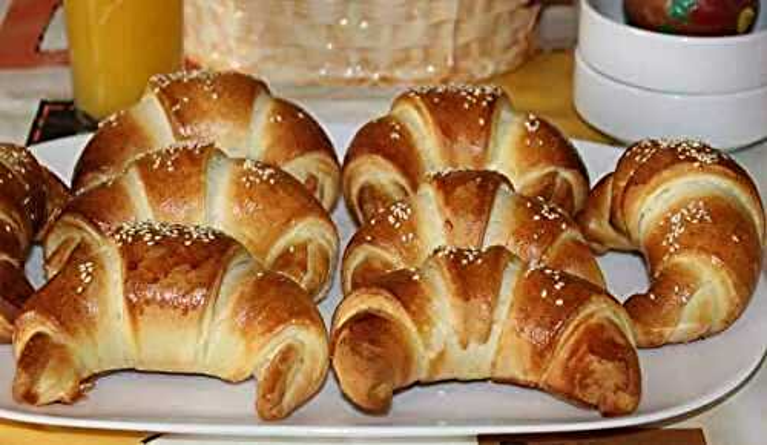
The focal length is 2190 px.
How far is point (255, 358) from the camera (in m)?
0.881
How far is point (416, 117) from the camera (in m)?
1.028
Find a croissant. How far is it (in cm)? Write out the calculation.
Location: (171, 318)
Edges: (20, 315), (324, 327)
Apparent size = sqrt((324 - 20)^2 + (327 - 315)^2) = 304 px
Physical size ≈ 12.3 cm
Depth = focal length * physical size / apparent size = 2190 * 12.3 / 304 = 88.6 cm
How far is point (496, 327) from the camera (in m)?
0.885
